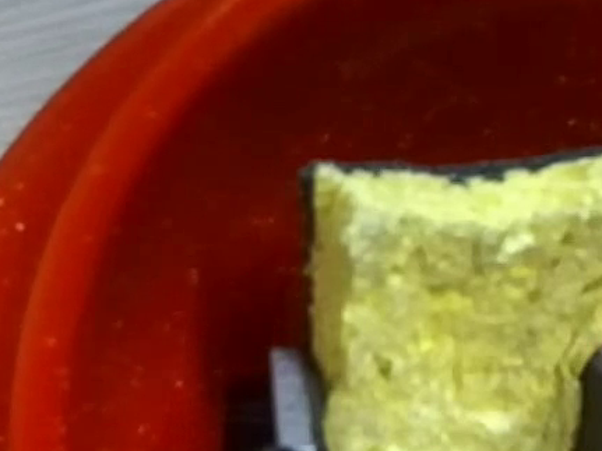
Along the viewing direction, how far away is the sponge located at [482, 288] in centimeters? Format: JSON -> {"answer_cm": 15.1}
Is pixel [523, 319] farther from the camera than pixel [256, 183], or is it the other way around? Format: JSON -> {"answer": "pixel [256, 183]"}
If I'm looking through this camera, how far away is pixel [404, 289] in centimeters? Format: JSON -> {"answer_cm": 14.8}
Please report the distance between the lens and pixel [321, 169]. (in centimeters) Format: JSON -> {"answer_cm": 15.3}
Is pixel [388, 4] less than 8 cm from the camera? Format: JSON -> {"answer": false}
